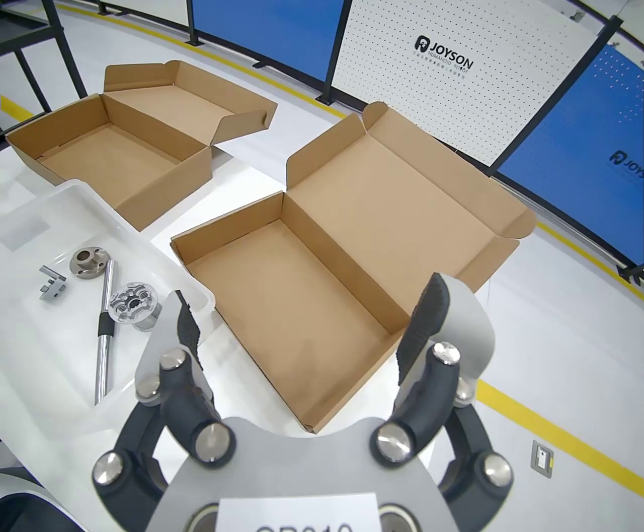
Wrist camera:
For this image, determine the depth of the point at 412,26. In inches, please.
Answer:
51.2
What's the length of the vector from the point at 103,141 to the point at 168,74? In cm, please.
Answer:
26.2
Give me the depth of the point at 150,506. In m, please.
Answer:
0.055
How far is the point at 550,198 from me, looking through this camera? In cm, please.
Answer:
167.7
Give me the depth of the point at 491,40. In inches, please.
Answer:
44.4
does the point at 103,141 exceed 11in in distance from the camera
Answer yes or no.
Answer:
Yes
